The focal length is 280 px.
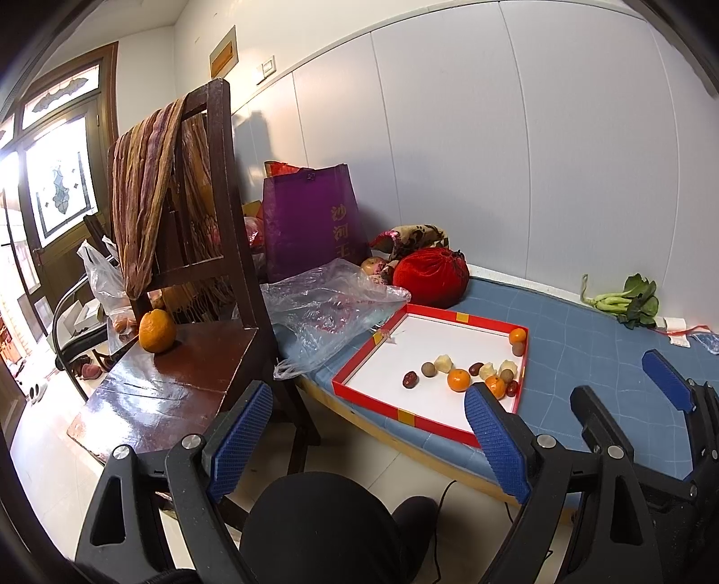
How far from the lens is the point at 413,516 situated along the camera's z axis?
0.453 m

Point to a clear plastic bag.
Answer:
(328,306)

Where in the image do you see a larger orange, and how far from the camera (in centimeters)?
[156, 330], 41.7 centimeters

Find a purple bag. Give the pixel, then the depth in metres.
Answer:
(310,220), 0.602 metres

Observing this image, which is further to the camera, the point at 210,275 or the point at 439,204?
the point at 439,204

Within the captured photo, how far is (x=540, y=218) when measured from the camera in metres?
0.538

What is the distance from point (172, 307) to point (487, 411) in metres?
0.758

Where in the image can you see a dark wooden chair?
(180, 369)

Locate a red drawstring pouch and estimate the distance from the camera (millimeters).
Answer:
[430,274], 586 millimeters

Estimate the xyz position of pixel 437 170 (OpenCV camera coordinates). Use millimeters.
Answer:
(190, -369, 658)

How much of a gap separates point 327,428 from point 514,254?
28.62 inches

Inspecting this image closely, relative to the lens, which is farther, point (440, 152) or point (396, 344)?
point (440, 152)

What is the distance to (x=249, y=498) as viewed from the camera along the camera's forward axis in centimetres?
53.5

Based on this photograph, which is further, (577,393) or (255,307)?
(255,307)

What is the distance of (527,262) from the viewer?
2.022 feet

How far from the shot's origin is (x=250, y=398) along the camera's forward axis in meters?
0.095

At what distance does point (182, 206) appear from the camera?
421 millimetres

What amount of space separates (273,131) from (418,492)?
1.392 meters

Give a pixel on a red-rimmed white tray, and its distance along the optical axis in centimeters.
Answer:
(432,310), 56.1 centimeters

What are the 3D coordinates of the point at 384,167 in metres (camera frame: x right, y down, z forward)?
(0.055, -0.424, 0.754)

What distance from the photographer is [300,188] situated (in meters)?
0.557

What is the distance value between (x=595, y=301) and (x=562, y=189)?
27.3cm

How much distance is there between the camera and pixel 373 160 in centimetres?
76.4
